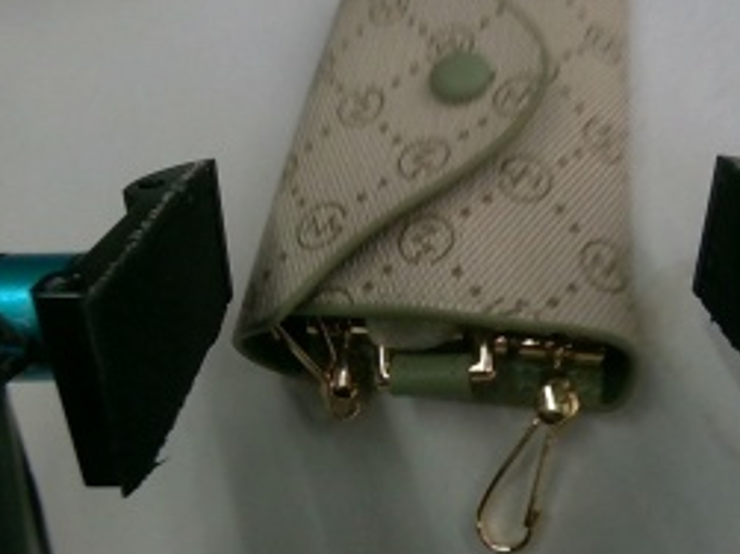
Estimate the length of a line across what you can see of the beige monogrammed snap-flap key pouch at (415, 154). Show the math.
Physical size ≈ 5.6 cm
Endpoints: (298, 131), (627, 197)
Size in pixels = sqrt((627 - 298)^2 + (197 - 131)^2) = 336 px
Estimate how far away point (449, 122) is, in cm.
10.1
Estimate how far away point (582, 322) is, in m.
0.090
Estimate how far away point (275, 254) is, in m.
0.097
